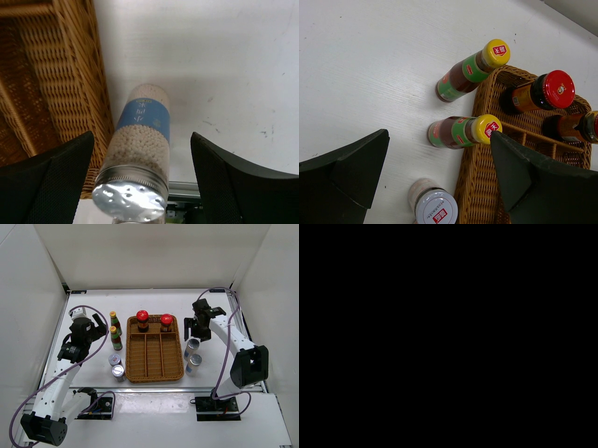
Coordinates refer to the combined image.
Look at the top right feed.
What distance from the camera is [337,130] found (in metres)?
0.318

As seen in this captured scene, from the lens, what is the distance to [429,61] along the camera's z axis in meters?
0.391

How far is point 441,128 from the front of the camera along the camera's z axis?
291mm

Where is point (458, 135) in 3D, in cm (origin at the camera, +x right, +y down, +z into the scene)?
(1.8, 2.8, 23.9)

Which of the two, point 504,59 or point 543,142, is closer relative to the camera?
point 504,59

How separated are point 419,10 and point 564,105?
34.5 cm

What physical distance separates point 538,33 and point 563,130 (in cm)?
28.5

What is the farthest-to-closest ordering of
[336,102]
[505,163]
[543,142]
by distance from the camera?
[543,142]
[336,102]
[505,163]

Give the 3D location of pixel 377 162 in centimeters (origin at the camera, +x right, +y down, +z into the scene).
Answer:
(-4.7, 3.4, 12.7)

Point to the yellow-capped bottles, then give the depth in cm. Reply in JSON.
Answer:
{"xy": [462, 131], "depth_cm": 22.9}

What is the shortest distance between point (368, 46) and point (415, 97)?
0.134 meters

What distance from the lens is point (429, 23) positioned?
0.402m

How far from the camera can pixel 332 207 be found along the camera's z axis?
0.258 ft

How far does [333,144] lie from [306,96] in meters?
0.094

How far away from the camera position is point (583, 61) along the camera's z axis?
552 mm

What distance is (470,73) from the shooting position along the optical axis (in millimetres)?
259

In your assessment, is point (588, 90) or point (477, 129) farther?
point (588, 90)

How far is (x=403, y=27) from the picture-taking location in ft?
1.253
